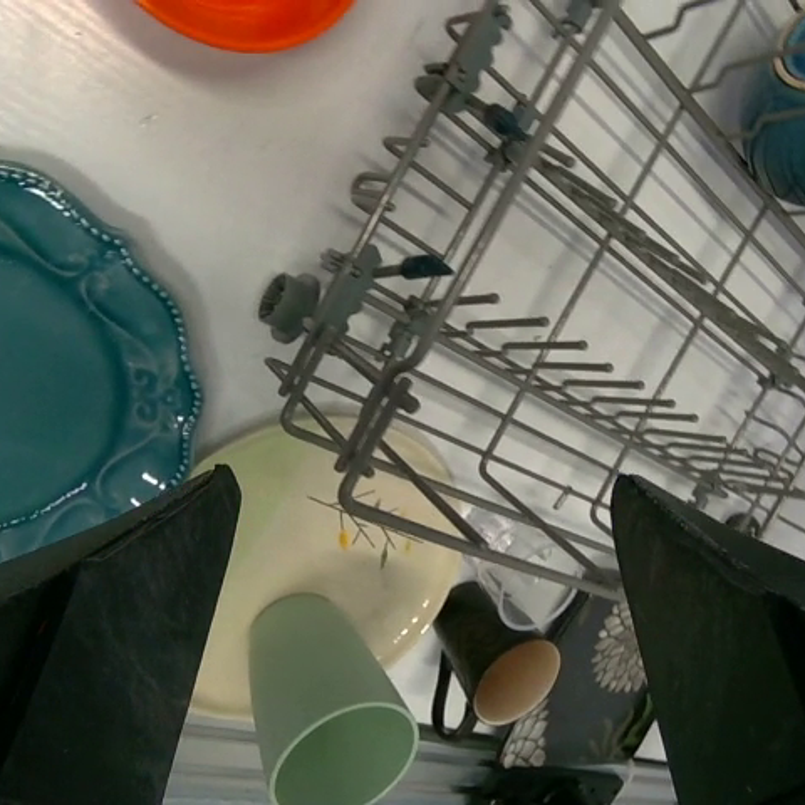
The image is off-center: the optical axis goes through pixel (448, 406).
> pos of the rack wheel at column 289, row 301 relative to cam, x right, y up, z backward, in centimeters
-7.3, 4.9, -30.1
